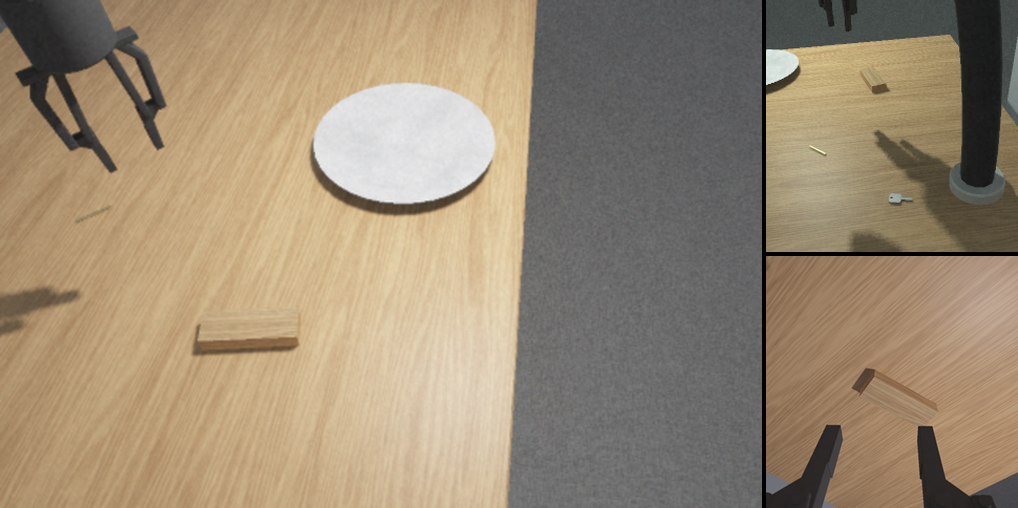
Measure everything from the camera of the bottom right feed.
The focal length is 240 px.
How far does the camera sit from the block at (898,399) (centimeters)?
That's 31.4 cm.
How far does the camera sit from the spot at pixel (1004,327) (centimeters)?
That's 28.0 cm.
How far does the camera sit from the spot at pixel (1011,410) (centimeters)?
That's 35.1 cm.
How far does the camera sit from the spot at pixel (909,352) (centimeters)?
That's 29.8 cm.
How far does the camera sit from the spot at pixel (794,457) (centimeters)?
That's 40.1 cm.
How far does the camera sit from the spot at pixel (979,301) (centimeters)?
That's 26.4 cm.
